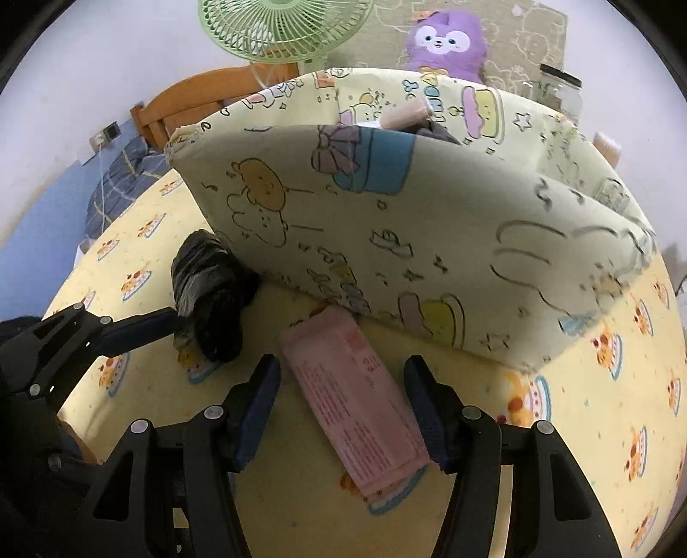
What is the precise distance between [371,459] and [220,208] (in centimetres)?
13.0

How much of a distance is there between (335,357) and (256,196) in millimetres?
80

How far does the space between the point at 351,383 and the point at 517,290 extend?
80 mm

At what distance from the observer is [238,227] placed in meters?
0.113

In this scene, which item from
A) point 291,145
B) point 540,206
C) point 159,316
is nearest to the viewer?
point 540,206

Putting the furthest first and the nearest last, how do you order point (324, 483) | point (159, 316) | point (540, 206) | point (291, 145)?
1. point (159, 316)
2. point (324, 483)
3. point (291, 145)
4. point (540, 206)

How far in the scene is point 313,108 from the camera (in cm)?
16.5

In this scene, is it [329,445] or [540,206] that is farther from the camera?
[329,445]

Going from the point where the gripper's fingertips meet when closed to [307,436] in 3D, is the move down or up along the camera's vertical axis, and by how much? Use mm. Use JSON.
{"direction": "down", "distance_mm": 29}

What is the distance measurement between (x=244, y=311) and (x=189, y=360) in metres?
0.046

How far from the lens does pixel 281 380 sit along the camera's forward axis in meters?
0.126

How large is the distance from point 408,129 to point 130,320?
0.654 feet

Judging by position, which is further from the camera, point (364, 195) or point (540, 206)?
point (364, 195)

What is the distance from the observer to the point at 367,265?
100 mm

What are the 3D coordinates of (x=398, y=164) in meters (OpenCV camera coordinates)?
(0.014, -0.032, 0.059)

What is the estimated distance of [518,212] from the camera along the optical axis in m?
0.051

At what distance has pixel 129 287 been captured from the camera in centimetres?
17.7

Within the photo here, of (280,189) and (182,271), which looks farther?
(182,271)

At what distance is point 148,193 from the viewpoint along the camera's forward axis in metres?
0.278

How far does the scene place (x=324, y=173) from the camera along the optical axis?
2.80 inches

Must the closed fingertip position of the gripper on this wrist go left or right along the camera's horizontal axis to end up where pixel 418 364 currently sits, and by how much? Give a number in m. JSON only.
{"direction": "right", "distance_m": 0.031}

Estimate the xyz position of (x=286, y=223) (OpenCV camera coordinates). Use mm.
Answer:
(-22, -27, 99)

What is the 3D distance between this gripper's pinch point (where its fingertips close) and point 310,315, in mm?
34

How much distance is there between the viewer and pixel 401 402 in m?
0.109

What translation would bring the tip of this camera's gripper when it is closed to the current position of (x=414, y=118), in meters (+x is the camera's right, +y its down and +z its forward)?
(0.044, -0.143, 0.002)

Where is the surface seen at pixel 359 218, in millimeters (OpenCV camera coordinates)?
(5, -24, 81)

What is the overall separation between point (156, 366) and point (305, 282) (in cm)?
11.2
